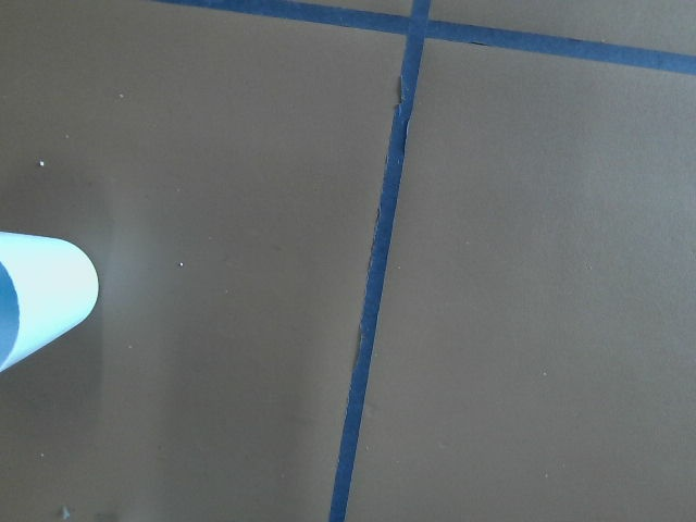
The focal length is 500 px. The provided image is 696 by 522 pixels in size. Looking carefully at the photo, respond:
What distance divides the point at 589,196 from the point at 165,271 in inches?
10.05

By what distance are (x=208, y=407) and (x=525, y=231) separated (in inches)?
8.70

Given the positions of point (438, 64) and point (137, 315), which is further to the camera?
point (137, 315)

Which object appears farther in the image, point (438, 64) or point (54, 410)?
point (54, 410)

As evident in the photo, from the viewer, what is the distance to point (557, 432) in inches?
11.92

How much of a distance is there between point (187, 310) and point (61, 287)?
0.070 m

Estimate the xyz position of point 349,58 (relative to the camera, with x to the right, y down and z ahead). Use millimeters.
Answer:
(0, -116, 290)

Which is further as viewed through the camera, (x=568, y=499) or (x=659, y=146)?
(x=568, y=499)

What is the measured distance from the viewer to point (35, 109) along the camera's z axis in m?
0.304

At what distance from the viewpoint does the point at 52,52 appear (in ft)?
0.985

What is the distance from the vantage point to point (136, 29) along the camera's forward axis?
11.65 inches

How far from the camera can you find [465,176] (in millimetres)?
292

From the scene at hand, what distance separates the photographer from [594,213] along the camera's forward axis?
11.40 inches

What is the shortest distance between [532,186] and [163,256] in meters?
0.223

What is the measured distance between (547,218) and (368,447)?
175 mm

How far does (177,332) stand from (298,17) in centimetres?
20.1

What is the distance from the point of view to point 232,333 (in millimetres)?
309

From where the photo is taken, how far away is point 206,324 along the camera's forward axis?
12.20 inches

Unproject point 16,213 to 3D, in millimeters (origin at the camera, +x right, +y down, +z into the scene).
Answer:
(-206, -28, 311)

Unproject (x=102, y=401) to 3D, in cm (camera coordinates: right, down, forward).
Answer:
(-15.7, 9.1, 31.9)

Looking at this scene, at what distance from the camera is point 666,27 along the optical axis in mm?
278
